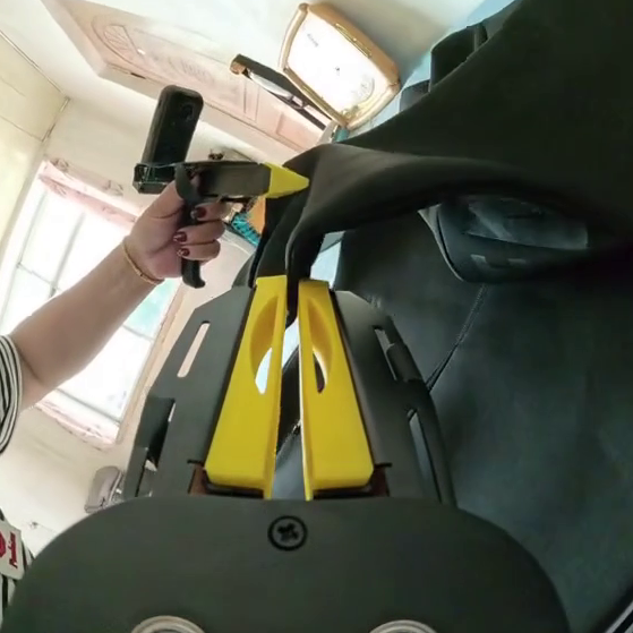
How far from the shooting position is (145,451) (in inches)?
2.44

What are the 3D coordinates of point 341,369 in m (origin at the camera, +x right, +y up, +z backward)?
(0.007, -0.014, -0.084)

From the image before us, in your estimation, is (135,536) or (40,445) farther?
(40,445)

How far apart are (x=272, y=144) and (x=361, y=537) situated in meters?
2.386

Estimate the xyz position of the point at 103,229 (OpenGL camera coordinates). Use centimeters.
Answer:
(-232.0, 92.4, -288.8)

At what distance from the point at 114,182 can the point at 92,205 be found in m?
0.343

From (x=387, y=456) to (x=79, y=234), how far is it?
392.0 centimetres

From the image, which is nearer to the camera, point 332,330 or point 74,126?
point 332,330

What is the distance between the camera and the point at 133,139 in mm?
2593

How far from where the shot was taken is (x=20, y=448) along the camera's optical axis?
107.41 inches

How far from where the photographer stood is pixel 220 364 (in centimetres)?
8.1

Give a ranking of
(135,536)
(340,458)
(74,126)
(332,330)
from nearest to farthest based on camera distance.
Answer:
(135,536)
(340,458)
(332,330)
(74,126)

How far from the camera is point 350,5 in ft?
1.913

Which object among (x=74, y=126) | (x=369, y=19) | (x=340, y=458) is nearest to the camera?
(x=340, y=458)

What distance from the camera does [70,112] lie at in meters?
2.309

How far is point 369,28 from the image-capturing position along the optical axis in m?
0.634

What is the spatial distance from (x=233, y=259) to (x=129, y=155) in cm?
158.3

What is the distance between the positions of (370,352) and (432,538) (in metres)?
0.051

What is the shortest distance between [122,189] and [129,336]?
163.7cm

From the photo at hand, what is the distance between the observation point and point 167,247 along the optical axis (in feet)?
0.887

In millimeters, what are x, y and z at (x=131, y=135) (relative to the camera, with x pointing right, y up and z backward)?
(-1888, 1851, -2578)

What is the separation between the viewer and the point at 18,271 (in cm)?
269.7

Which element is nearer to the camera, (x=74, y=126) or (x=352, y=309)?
(x=352, y=309)
